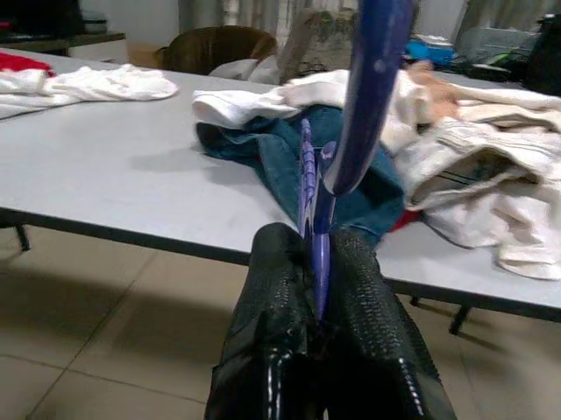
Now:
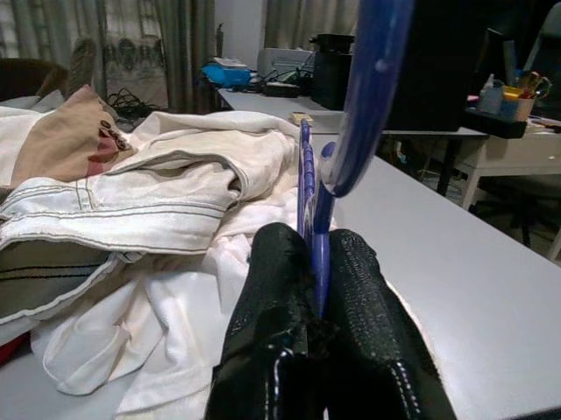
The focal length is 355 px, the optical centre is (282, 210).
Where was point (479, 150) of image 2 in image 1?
out of view
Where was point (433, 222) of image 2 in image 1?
out of view
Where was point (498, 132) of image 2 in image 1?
out of view
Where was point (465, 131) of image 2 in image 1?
out of view
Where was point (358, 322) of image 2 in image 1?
on the gripper
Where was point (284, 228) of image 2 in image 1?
on the gripper
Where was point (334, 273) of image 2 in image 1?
on the gripper
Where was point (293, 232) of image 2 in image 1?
on the gripper
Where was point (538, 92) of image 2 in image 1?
out of view
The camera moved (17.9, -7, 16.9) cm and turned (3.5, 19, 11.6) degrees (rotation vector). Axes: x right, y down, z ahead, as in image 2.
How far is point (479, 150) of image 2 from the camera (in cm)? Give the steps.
Same point in image 1: out of view, so can't triangulate
Depth by eye: about 95.5 cm
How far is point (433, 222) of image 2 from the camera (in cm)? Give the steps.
Same point in image 1: out of view, so can't triangulate
Depth by eye: about 43.9 cm
